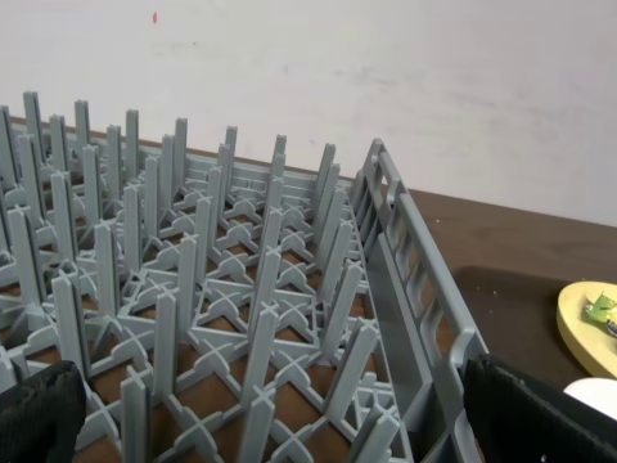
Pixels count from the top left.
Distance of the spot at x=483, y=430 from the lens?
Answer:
3.3 in
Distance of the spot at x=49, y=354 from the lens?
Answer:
10.2 in
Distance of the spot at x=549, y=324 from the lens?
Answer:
16.4 in
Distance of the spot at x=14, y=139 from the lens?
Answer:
15.0 in
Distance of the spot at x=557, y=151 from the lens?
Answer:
24.1 in
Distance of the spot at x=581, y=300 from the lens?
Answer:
17.2 in
